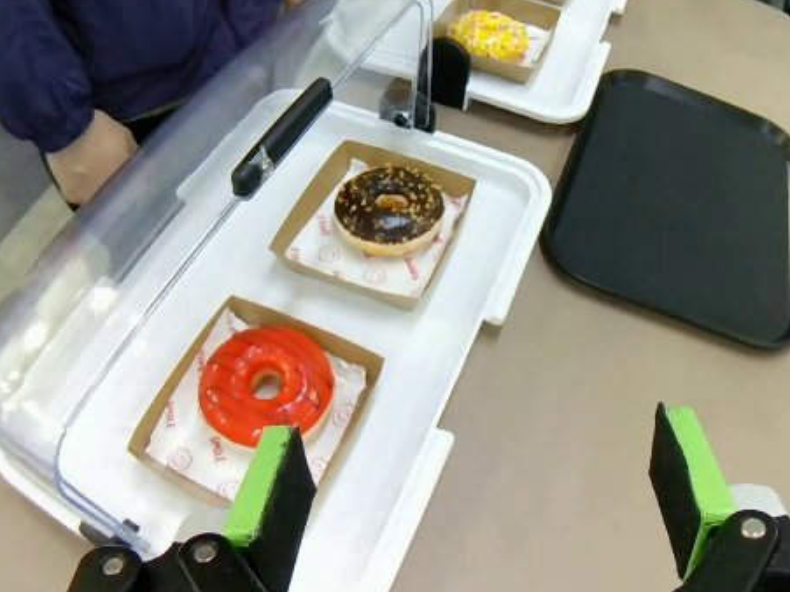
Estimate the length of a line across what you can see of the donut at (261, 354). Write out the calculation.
True size ~ 9.5 cm
Edges: (199, 401), (330, 367)
Size in the image = sqrt((330 - 199)**2 + (401 - 367)**2) = 135 px
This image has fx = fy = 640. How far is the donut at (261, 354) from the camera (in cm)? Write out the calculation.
Depth = focal length * true size / size in the image = 640 * 9.5 / 135 = 45.0 cm
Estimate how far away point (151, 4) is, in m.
0.558
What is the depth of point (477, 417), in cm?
45.4
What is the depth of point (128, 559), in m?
0.088
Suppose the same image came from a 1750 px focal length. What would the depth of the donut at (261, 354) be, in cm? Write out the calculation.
Depth = focal length * true size / size in the image = 1750 * 9.5 / 135 = 123.1 cm
